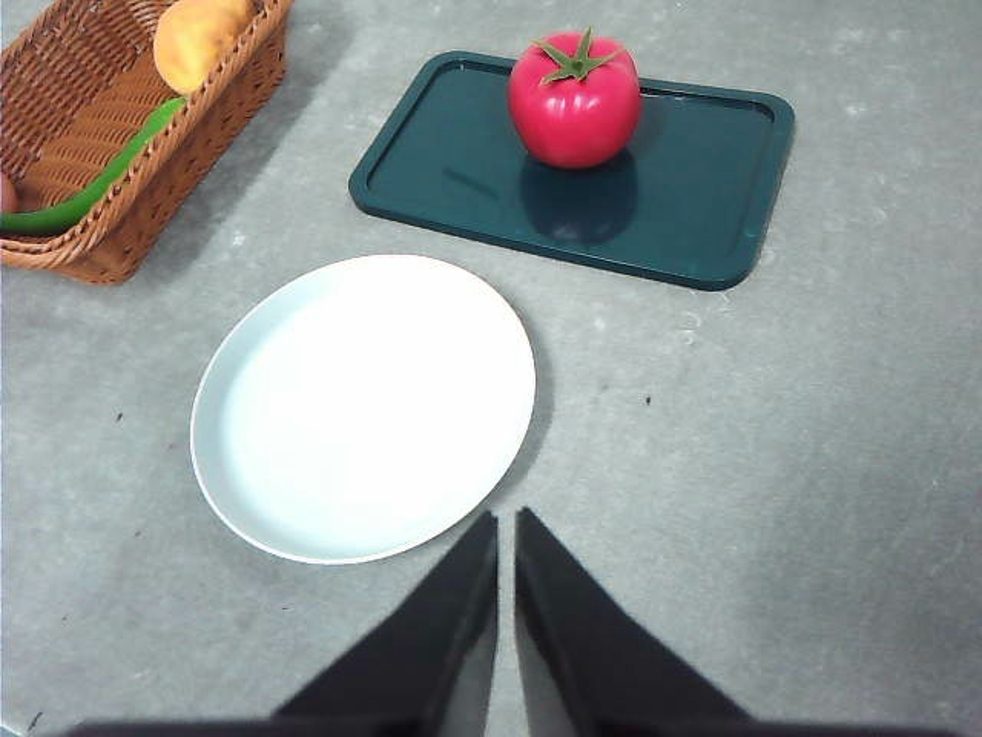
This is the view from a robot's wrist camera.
(1) Shooting from very close at one fixed distance, which of the plate at pixel (x=362, y=410) or the tomato at pixel (x=574, y=92) would need fewer photos stitched together to cover all of it?
A. the tomato B. the plate
Solution: A. the tomato
(2) Which side of the orange-yellow fruit at pixel (x=195, y=34) would you tap to send it away from the middle of the picture, left or right?
A. right B. left
Solution: A. right
(3) Which direction, right or left, would you tug the tray at pixel (x=677, y=211) to get it nearer the middle of the image?
A. right B. left
Solution: B. left
